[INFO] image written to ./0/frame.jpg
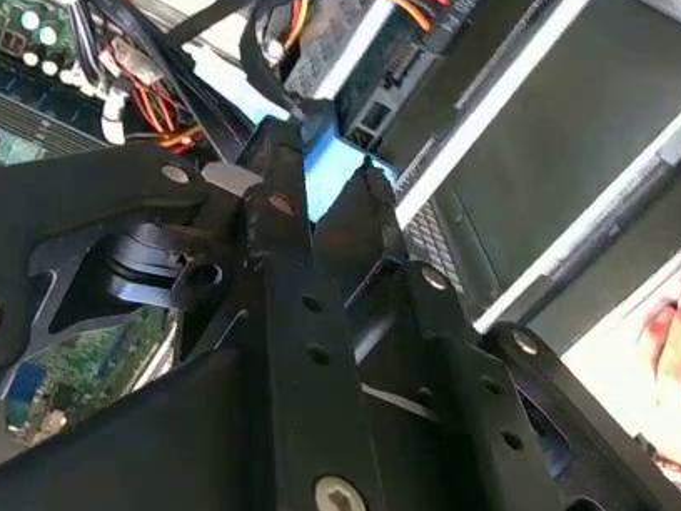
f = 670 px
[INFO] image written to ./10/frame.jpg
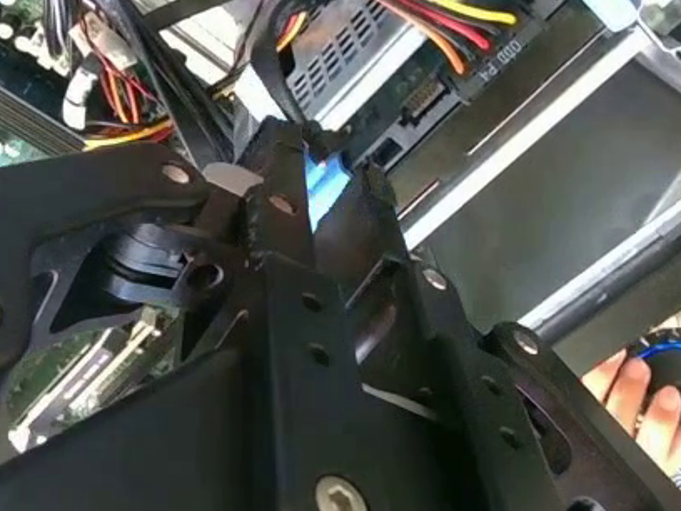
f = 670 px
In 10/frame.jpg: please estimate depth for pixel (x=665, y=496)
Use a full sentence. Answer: The estimated depth of pixel (x=665, y=496) from the camera is 3.8 inches.
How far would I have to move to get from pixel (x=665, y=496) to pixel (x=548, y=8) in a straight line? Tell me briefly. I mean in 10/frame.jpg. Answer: Pixel (x=665, y=496) and pixel (x=548, y=8) are 4.2 inches apart.
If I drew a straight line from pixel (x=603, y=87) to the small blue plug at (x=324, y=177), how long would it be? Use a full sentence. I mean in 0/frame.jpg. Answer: In the real scene, pixel (x=603, y=87) and the small blue plug at (x=324, y=177) are separated by 4.4 inches, point to point.
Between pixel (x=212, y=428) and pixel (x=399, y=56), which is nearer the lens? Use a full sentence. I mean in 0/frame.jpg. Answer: Comparing pixel (x=399, y=56) with pixel (x=212, y=428), the nearer to the camera is pixel (x=212, y=428).
